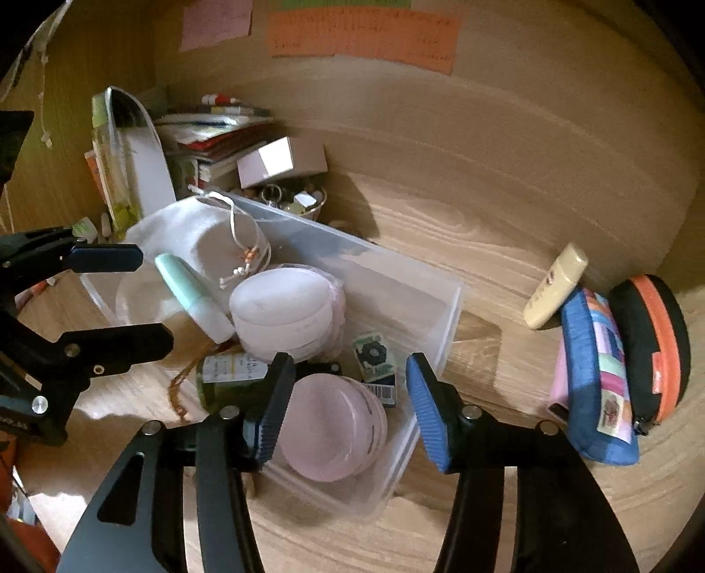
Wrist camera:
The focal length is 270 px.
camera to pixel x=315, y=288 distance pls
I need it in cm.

16.7 cm

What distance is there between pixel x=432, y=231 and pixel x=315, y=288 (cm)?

18.2 cm

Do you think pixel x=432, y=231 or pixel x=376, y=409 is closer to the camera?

pixel x=376, y=409

